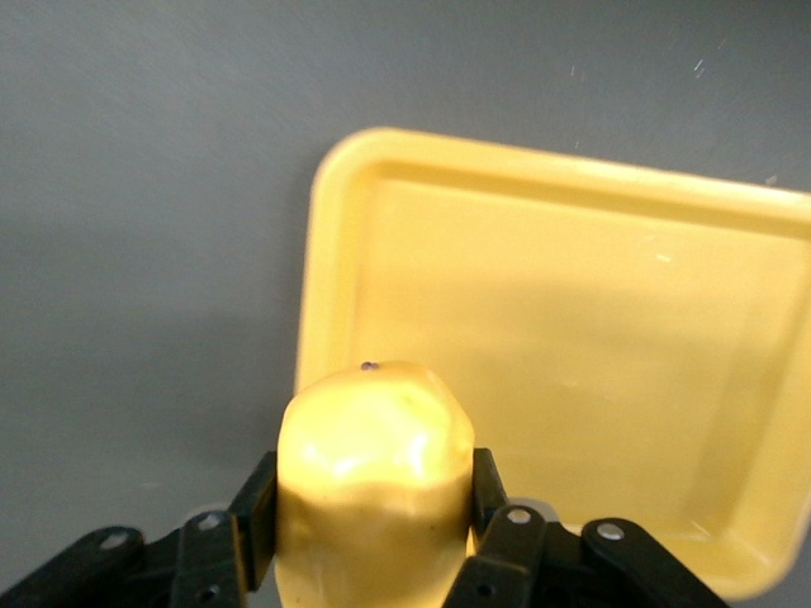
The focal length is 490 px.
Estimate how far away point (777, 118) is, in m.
0.277
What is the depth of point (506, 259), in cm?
28.3
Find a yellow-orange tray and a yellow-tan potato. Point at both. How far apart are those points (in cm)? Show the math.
Yellow-orange tray: pixel (583, 329), depth ≈ 29.7 cm
Yellow-tan potato: pixel (374, 443), depth ≈ 12.0 cm
Offset in the image plane ≈ 11.6 cm
Depth offset = 29.7 - 12.0 = 17.7 cm
Distance = sqrt(offset in the image plane^2 + depth offset^2) = sqrt(11.6^2 + 17.7^2) = 21.2 cm
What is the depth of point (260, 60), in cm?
25.3
